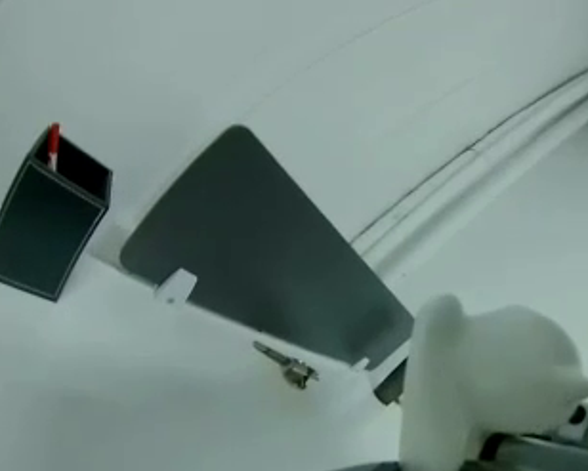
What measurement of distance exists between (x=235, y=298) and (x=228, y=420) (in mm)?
213

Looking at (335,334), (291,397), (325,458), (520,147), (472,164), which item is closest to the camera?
(325,458)

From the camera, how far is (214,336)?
0.463m

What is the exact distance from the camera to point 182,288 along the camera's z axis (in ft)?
1.450

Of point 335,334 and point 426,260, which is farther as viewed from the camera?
point 426,260

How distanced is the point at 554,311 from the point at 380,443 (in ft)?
2.708

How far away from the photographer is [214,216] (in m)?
0.414

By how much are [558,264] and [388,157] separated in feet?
2.580

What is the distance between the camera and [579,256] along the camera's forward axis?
2.502ft

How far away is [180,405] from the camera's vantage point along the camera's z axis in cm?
29.5

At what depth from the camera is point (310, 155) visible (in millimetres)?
714

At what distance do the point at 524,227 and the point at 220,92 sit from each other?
1.125 meters

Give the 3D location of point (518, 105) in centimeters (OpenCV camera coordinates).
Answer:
(74.4, -54.1, 84.8)

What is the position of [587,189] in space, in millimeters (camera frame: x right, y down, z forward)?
(1227, -313, 871)

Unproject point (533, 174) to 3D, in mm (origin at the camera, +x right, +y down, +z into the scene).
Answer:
(1023, -356, 1032)

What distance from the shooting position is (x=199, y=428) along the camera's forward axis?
281mm

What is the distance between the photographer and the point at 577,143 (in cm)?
100.3

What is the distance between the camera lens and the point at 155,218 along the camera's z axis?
0.386 metres

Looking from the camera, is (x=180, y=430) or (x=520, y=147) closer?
(x=180, y=430)

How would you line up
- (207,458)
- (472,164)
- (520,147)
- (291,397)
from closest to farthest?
(207,458) < (291,397) < (472,164) < (520,147)

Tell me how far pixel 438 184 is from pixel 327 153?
1.299ft

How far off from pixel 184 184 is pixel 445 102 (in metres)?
0.727

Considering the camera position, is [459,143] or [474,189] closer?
[459,143]
